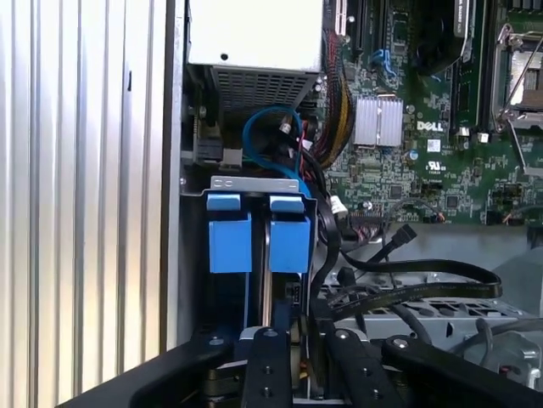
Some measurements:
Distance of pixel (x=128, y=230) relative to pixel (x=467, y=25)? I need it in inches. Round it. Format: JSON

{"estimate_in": 13}

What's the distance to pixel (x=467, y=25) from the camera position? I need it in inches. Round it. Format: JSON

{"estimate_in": 9}

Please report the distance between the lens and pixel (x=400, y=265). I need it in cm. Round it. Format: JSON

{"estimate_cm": 31}

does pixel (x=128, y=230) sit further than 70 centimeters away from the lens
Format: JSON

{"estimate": false}

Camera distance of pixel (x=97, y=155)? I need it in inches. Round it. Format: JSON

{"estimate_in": 12}

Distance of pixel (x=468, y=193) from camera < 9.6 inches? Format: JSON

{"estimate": false}

